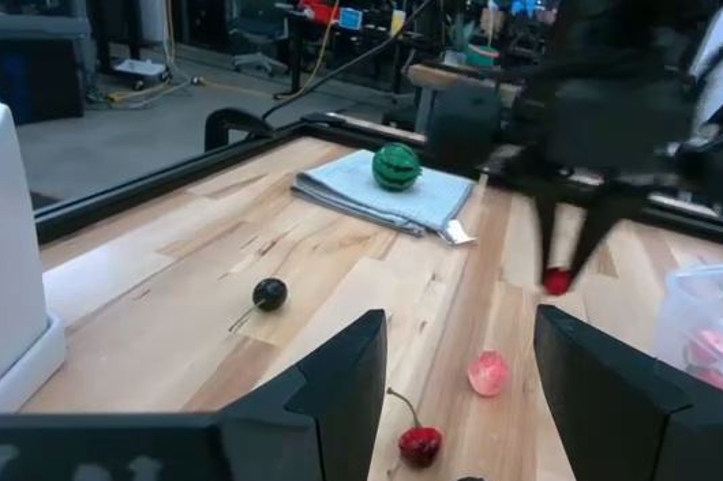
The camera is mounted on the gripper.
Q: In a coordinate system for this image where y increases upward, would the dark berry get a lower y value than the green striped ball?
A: yes
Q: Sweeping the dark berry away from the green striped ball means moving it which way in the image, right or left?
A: left
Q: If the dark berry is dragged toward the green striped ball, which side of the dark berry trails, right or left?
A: left
